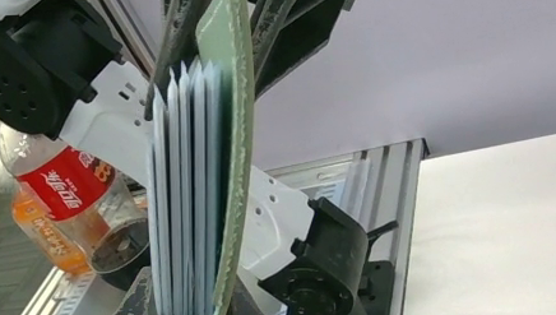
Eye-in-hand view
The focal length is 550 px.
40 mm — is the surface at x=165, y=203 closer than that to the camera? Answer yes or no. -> No.
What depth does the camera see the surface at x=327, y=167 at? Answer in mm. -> 769 mm.
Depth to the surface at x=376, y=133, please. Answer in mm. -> 745 mm.
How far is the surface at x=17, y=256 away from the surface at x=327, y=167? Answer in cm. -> 248.4 cm.
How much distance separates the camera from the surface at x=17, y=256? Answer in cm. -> 272.6 cm.
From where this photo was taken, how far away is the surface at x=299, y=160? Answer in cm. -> 80.3 cm.
